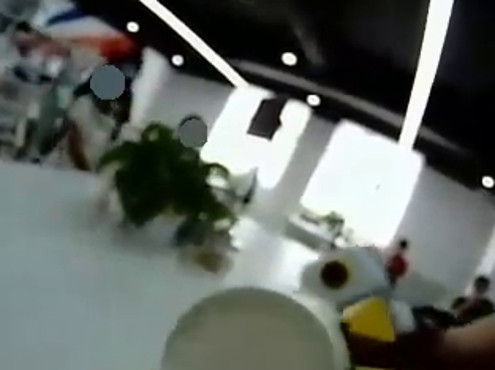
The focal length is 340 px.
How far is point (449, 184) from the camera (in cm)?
490.7
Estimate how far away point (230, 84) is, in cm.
584.4
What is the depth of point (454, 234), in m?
4.871
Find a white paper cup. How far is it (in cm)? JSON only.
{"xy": [253, 364], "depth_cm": 9.7}
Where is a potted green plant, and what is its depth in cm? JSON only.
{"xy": [162, 177], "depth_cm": 76.3}
